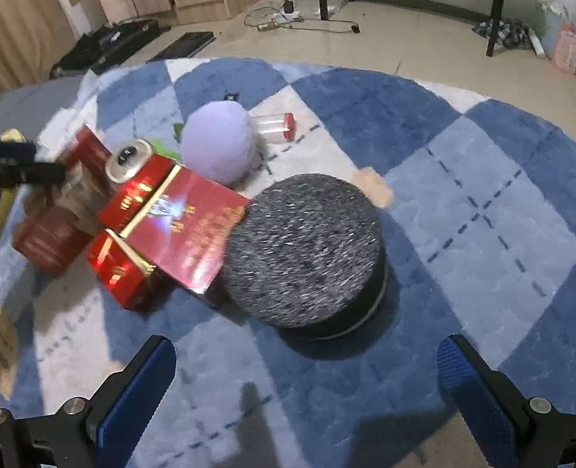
- distance to the spot at (323,29) minus distance to the spot at (301,226): 124.2 cm
- the spot at (242,93) range from camera: 28.0 cm
- the spot at (176,233) distance from lens: 16.6 cm
